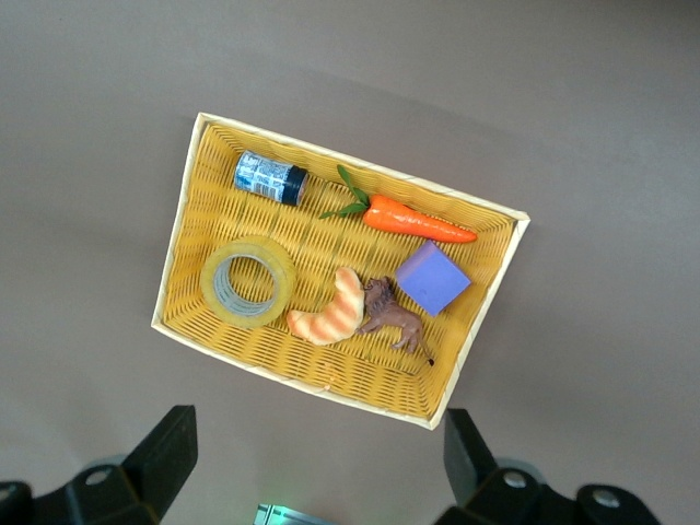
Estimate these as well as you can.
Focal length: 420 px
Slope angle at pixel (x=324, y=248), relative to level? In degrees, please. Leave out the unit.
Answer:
1
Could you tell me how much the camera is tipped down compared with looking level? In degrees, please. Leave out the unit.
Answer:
77
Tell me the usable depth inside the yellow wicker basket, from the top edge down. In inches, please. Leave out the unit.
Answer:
2.6
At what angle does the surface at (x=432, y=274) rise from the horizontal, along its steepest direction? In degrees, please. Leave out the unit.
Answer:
2
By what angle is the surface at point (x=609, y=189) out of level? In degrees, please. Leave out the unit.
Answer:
0
